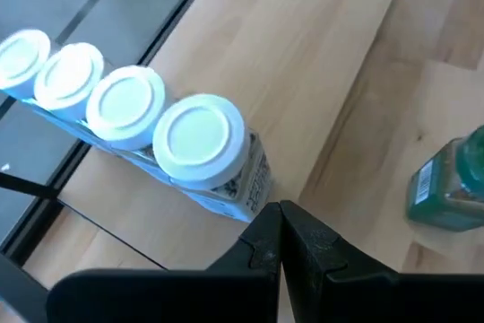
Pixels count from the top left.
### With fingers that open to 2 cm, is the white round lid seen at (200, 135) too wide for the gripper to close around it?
yes

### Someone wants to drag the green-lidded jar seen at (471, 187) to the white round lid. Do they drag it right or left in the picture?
left

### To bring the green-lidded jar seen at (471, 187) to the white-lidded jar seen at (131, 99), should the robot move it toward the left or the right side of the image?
left

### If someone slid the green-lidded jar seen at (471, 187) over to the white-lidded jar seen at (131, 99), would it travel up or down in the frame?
up

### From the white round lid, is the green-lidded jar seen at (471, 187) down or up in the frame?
down

